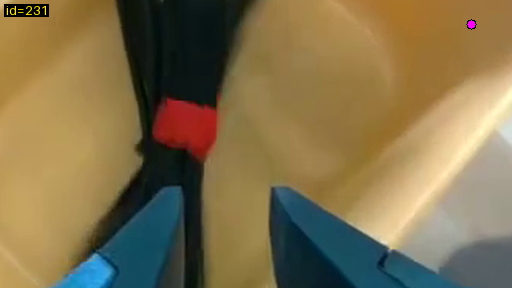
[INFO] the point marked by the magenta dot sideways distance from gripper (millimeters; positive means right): +84
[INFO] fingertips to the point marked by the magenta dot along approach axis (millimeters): 74
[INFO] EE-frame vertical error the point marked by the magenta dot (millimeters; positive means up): +31
